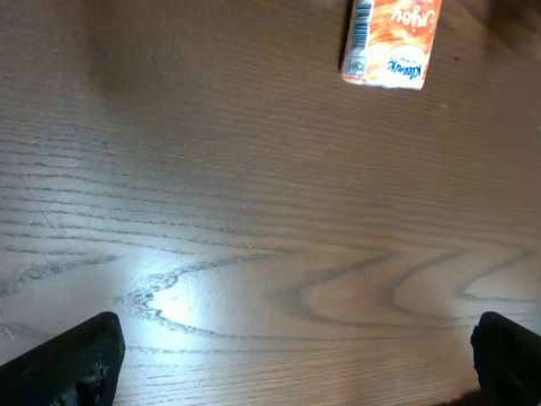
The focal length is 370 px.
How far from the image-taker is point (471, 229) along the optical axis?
1.149 ft

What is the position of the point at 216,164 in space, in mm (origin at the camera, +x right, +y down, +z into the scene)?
(-34, -25, 241)

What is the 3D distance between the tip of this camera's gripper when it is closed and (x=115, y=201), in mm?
168

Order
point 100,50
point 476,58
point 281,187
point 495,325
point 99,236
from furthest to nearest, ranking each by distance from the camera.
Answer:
point 476,58 → point 281,187 → point 99,236 → point 100,50 → point 495,325

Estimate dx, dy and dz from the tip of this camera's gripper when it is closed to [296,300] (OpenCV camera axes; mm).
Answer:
(17, 46, 205)

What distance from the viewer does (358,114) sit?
26.6 centimetres

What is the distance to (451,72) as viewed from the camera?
11.14 inches

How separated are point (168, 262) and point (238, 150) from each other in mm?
89

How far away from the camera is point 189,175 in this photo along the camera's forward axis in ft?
0.78

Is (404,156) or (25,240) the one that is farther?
(404,156)

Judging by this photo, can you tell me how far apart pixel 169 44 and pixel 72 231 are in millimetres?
123

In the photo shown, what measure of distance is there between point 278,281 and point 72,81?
0.19 m

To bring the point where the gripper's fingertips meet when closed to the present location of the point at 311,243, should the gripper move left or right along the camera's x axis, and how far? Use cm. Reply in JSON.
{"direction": "right", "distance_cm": 2.7}

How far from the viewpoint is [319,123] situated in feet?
0.84

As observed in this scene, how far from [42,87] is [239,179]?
12.0cm

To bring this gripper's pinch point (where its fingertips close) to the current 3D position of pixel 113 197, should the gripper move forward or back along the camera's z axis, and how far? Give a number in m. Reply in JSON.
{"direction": "forward", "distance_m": 0.131}

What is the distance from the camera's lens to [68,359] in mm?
76

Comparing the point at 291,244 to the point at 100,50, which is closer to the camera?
the point at 100,50

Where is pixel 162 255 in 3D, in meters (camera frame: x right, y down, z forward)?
(-0.071, 0.035, 0.248)

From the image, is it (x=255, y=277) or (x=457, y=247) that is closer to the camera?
(x=255, y=277)

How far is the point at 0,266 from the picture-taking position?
217 mm

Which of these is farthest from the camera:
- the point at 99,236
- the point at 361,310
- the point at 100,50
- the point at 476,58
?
the point at 361,310

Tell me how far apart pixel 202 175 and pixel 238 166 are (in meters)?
0.02

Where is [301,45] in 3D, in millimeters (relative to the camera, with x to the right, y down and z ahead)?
(20, -102, 236)

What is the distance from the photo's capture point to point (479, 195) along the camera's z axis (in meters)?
0.34

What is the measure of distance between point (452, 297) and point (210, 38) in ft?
1.11

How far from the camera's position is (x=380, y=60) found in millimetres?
223
